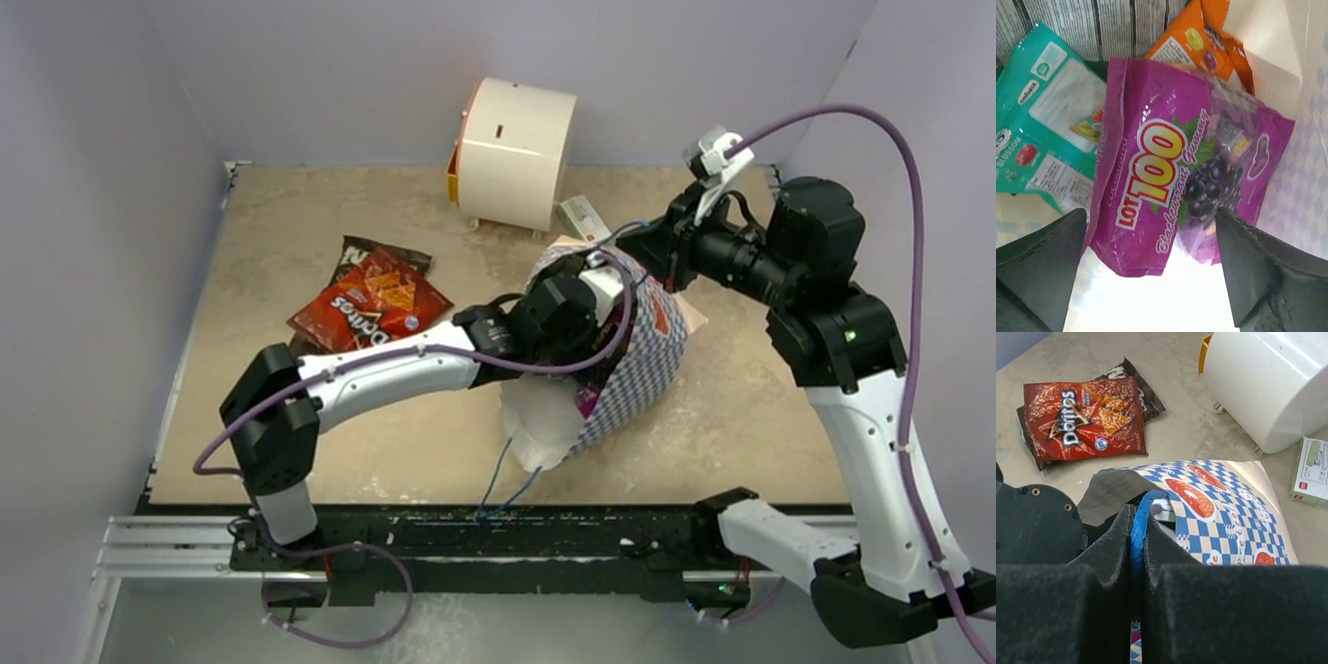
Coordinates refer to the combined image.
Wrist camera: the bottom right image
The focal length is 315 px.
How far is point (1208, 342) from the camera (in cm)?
51.1
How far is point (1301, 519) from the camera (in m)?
0.535
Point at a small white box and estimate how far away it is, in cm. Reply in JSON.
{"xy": [1314, 468], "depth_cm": 53.5}
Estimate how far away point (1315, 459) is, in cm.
54.2
